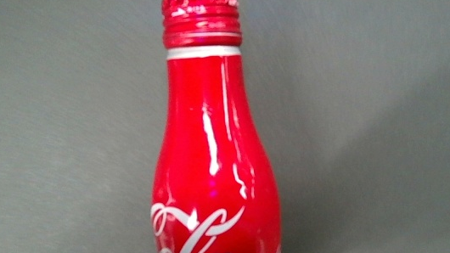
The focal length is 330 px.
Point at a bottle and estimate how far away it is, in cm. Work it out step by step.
Pixel: (215, 211)
Edge pixels: (154, 179), (272, 176)
Span in pixels = √((272 - 154)² + (179 - 176)²) = 118 px
True span ≈ 4.1 cm
Distance from the camera = focal length × true span / span in pixels = 330 × 4.1 / 118 = 11.5 cm
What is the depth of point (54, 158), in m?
0.17
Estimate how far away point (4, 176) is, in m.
0.17
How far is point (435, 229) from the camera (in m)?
0.17
